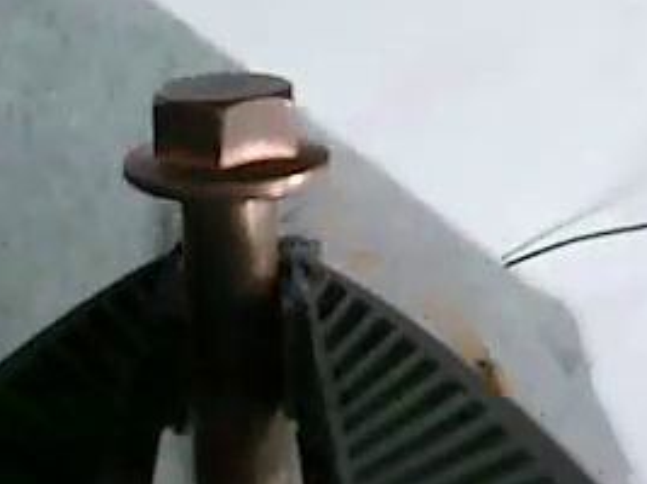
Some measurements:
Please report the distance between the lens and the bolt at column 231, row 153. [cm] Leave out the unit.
10.8

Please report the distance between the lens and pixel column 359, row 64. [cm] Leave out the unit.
63.0

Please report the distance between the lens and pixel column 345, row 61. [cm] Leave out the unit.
62.4

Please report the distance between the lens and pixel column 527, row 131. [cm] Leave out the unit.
71.9

